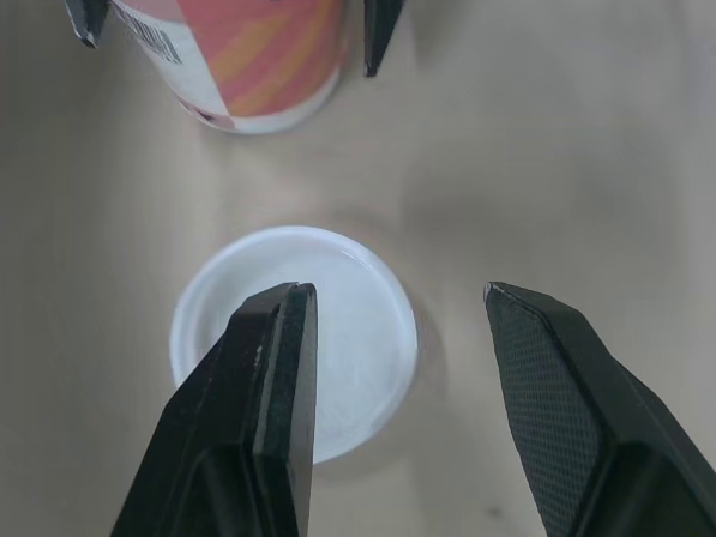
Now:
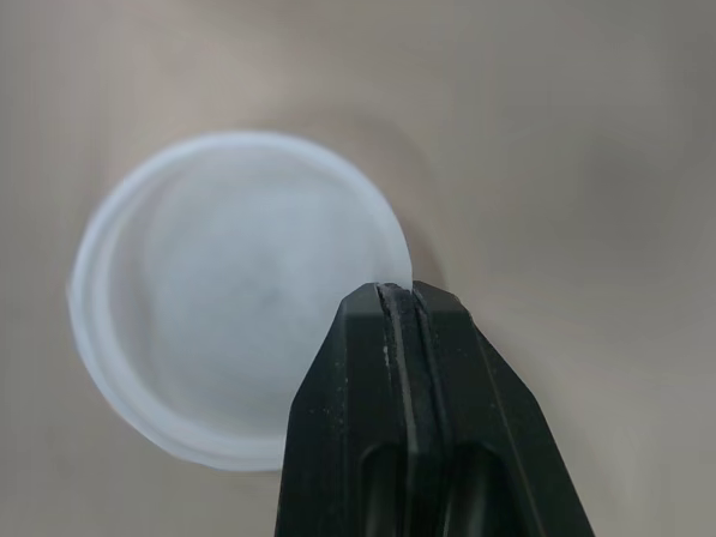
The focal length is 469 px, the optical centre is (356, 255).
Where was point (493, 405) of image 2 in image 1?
on the gripper
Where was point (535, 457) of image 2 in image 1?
on the gripper
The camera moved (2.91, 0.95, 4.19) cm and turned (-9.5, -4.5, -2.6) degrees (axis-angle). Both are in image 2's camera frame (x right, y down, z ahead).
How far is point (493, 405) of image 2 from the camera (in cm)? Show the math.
Same point in image 1: it moves with the camera, so can't triangulate
Depth ≈ 6.0 cm
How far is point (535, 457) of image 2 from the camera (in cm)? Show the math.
Same point in image 1: it moves with the camera, so can't triangulate
Depth ≈ 5.7 cm
